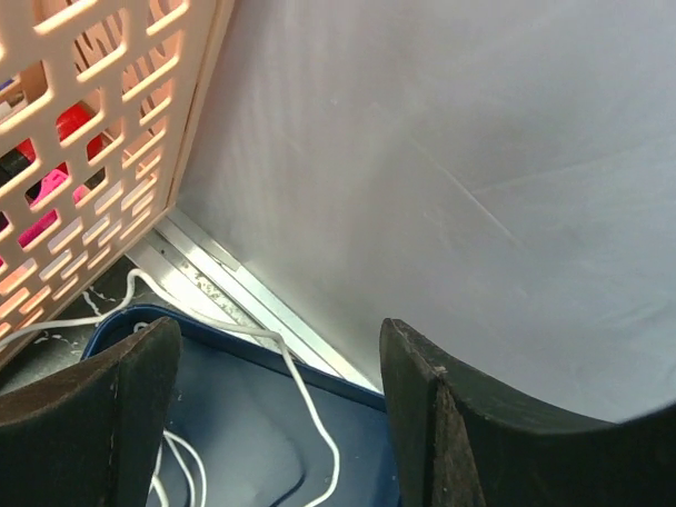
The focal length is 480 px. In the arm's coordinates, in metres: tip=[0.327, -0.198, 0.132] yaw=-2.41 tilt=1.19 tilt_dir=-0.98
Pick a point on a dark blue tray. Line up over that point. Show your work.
Dark blue tray: pixel (237, 414)
Spot straight below the gripper: (215, 365)
Offset right in the image ≈ 0.013 m
Offset up in the image ≈ -0.025 m
Image right, in the arm's axes = (cos(yaw), sin(yaw)) = (cos(-2.41), sin(-2.41)) = (-0.744, -0.668)
Image up, in the arm's axes = (-sin(yaw), cos(yaw)) = (0.668, -0.744)
Move = offset right × image right + offset up × image up = 0.013 × (-0.744, -0.668) + (-0.025) × (0.668, -0.744) = (-0.026, 0.010) m
New position = tip + move = (0.327, -0.198) + (-0.026, 0.010) = (0.301, -0.188) m
Length of the move = √((-0.026)² + 0.010²) = 0.028 m
Lined up before moving (within 0.02 m)? 0.028 ≥ 0.02, so no
